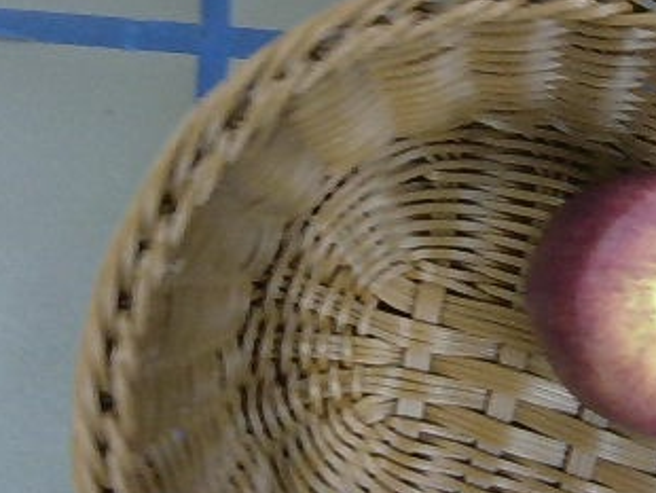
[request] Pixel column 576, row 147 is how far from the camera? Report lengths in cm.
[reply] That's 30.5 cm.
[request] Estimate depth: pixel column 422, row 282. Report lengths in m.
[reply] The depth is 0.308 m.
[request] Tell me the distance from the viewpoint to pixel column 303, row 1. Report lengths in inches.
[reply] Somewhere near 12.3 in.
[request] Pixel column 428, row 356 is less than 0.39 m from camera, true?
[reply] yes
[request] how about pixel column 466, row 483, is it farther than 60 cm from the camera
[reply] no
